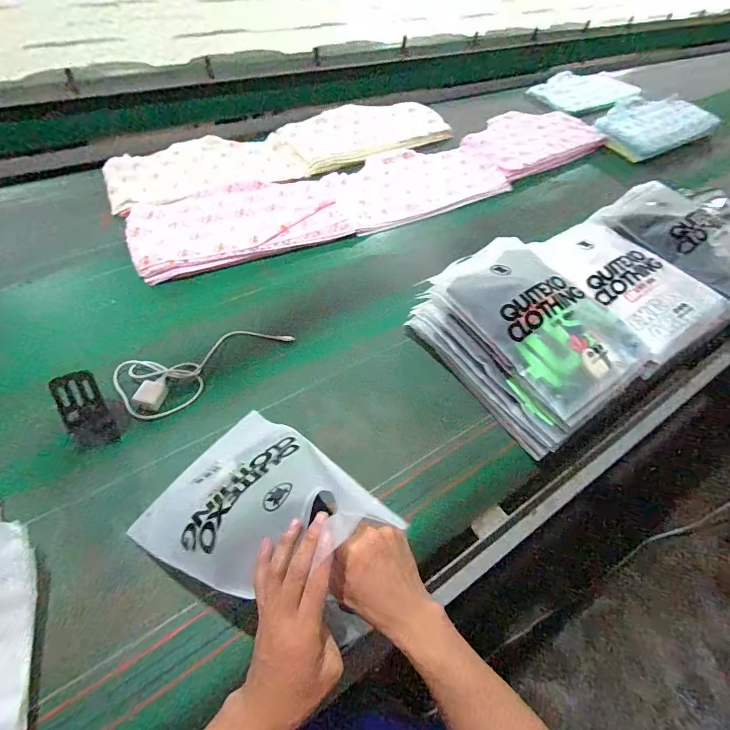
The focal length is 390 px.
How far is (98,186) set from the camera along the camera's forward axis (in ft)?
3.26

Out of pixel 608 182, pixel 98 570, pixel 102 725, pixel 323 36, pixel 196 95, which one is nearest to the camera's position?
pixel 102 725

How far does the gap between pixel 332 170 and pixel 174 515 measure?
975mm

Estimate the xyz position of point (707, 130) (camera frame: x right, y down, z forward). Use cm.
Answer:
(130.9, -89.7, 150.5)

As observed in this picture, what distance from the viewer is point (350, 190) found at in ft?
3.43

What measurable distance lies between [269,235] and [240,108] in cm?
93.6

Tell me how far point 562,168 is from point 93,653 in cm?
155.9

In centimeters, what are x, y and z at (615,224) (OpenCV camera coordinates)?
(56.4, -31.7, 88.7)

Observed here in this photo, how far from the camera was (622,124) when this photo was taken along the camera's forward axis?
4.899ft

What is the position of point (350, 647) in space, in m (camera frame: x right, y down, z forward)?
(-0.015, 0.283, 0.394)

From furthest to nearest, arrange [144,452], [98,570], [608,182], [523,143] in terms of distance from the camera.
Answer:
1. [523,143]
2. [608,182]
3. [144,452]
4. [98,570]

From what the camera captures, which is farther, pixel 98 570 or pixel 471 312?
pixel 471 312

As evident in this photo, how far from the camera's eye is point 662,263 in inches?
31.33

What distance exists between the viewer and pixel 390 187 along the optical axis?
108.8 cm

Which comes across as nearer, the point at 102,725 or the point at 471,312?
the point at 102,725

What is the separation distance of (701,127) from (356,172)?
137.7cm

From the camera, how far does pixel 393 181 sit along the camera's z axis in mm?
1108

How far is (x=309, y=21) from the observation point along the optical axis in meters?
2.11

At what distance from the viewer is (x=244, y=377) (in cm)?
71.3

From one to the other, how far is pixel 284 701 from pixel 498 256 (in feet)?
2.40

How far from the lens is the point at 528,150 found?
128.6 centimetres

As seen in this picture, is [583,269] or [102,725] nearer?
[102,725]

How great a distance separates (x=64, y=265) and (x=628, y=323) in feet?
3.84
